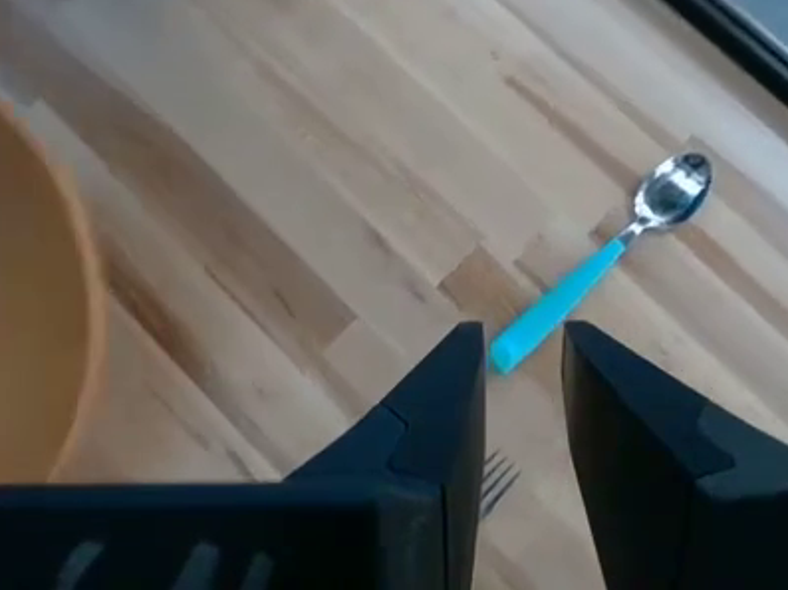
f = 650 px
| end effector lateral offset to the spoon at <604, 269> | right: 3 in |
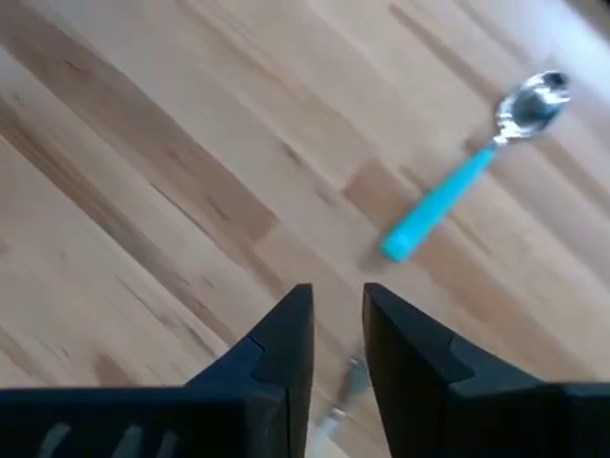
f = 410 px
| end effector lateral offset to the teal-handled spoon at <447, 191> | right: 4 in |
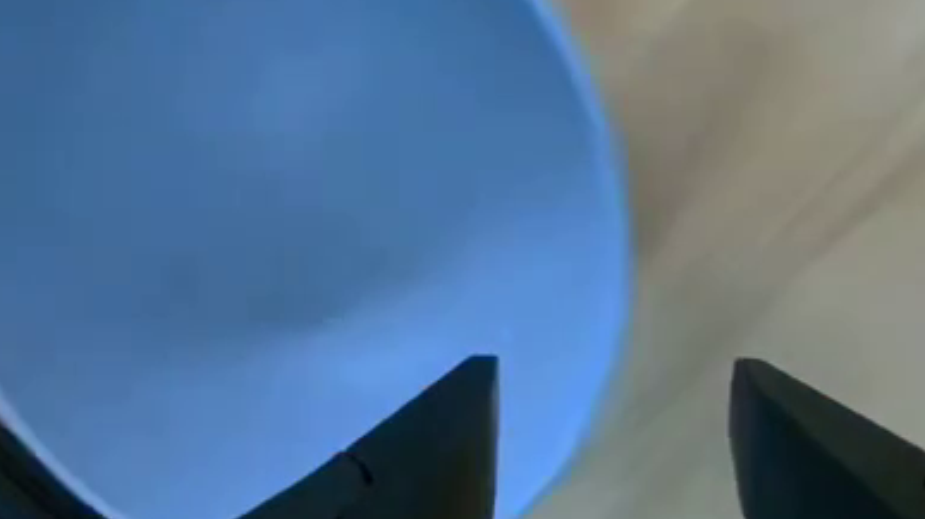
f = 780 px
| end effector lateral offset to the lavender bowl at <266, 161> | left: 3 in |
